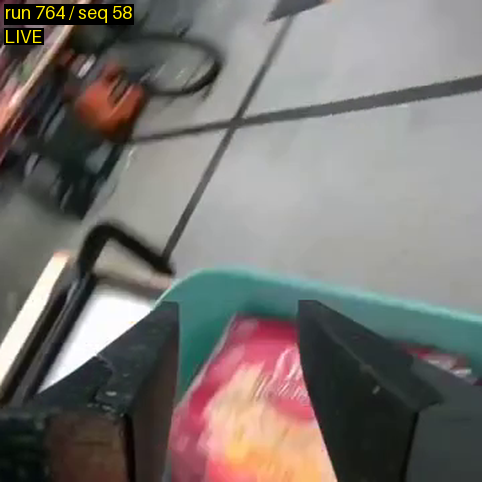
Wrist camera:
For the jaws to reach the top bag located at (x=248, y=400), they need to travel 19mm to the right, 111mm down and 99mm forward.
